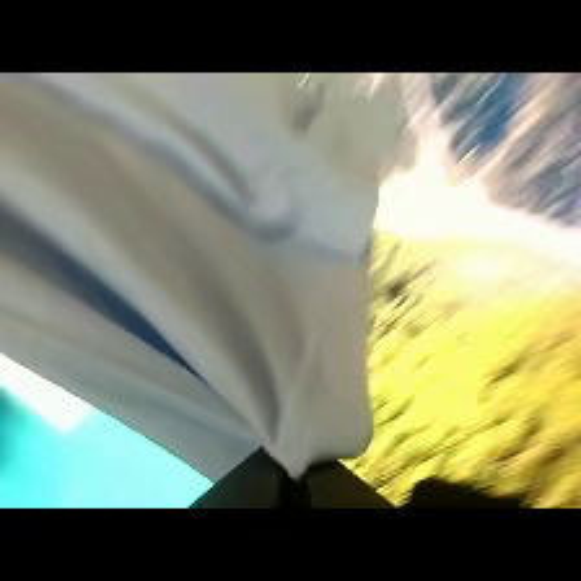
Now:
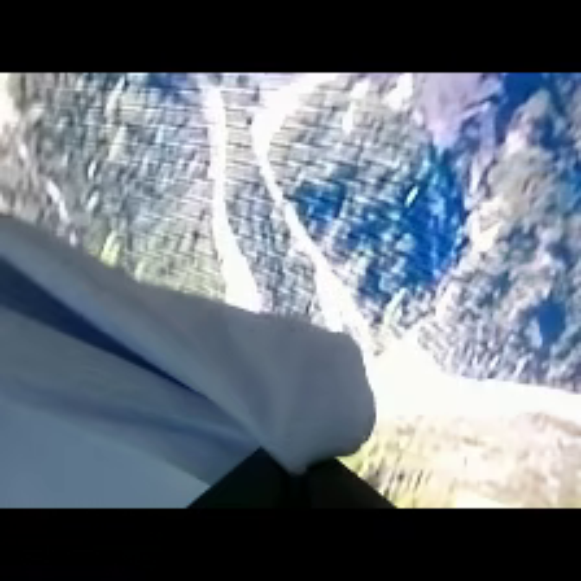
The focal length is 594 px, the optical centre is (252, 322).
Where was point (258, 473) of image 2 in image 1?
on the gripper
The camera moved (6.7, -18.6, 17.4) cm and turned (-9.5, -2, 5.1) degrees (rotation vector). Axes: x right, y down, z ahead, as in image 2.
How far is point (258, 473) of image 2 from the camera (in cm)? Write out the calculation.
In image 1: it moves with the camera, so can't triangulate
Depth ≈ 15.6 cm
